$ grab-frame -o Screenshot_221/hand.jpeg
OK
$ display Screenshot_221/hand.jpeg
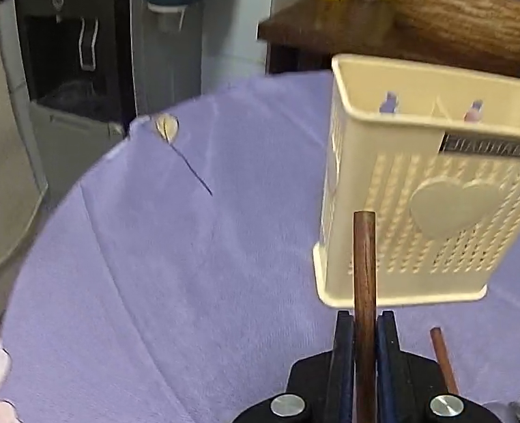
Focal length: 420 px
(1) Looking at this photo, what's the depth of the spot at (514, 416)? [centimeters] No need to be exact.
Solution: 21 centimetres
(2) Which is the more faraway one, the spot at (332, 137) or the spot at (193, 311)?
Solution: the spot at (193, 311)
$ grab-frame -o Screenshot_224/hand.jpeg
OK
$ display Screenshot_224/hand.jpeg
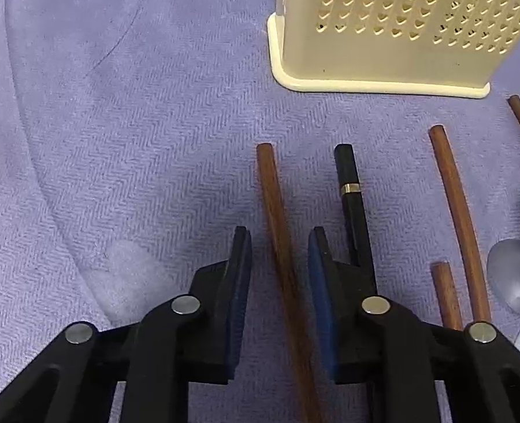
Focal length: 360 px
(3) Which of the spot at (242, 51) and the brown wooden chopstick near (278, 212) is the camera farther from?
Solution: the spot at (242, 51)
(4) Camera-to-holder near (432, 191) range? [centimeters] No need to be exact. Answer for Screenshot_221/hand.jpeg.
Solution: 21 centimetres
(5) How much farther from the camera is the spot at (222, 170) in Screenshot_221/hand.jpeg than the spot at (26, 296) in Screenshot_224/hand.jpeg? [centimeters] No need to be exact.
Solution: 27 centimetres
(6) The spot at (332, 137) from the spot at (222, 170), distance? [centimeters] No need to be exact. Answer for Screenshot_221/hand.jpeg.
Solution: 17 centimetres
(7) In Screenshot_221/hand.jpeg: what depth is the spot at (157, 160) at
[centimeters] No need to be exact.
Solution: 40 centimetres
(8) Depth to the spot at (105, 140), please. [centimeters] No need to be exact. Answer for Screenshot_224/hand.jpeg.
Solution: 15 centimetres
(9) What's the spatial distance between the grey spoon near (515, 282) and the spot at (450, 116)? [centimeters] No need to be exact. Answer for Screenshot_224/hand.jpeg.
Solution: 9 centimetres
